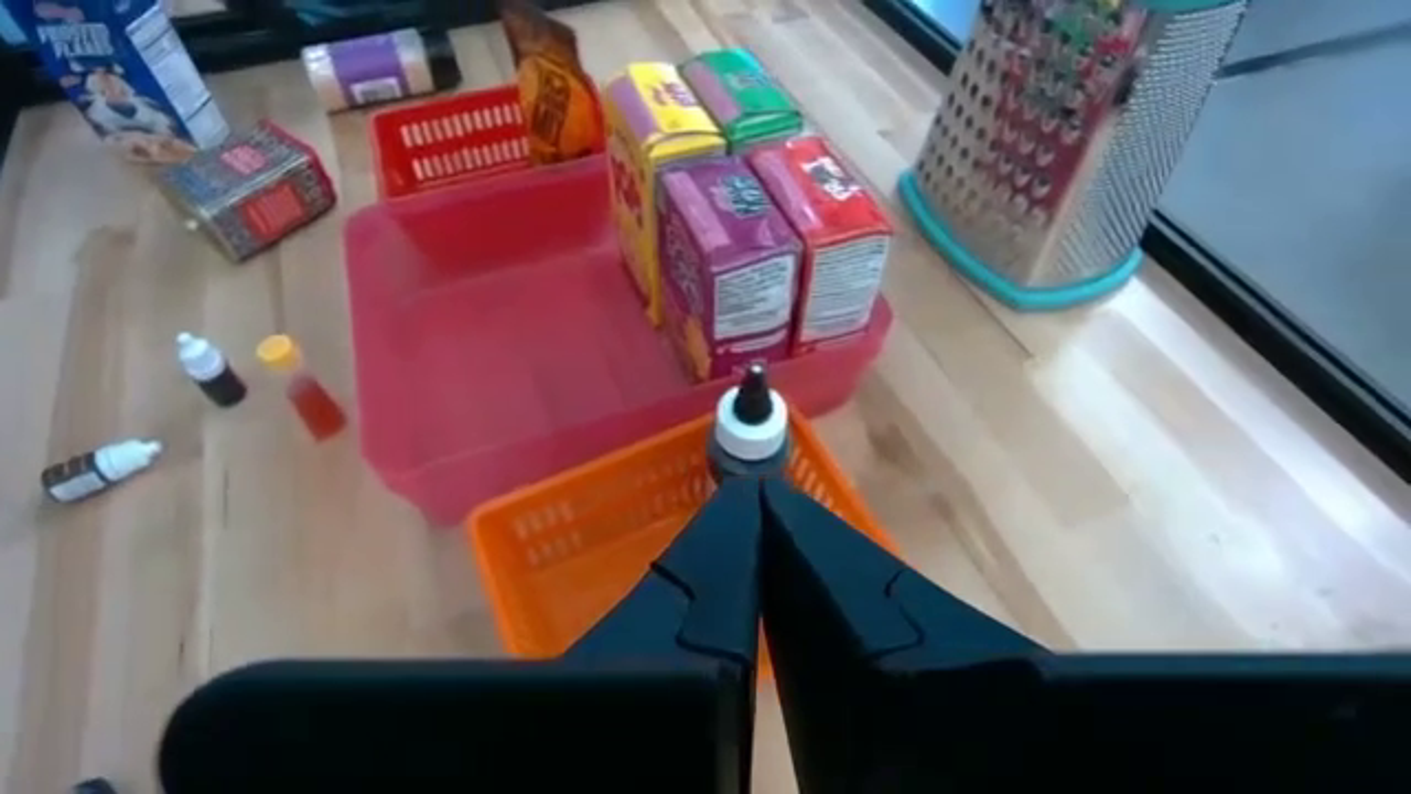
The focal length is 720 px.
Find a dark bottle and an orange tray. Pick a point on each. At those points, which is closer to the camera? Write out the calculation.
Dark bottle: at (203, 360), depth ≈ 37.4 cm
Orange tray: at (569, 537), depth ≈ 33.1 cm
Depths: 33.1 < 37.4
Answer: orange tray
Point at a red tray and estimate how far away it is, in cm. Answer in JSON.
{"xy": [521, 376], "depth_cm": 41.3}
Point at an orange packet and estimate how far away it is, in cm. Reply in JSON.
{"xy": [561, 102], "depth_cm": 45.5}
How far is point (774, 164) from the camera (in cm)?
32.7
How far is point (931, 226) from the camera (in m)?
0.478
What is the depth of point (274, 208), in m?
0.463
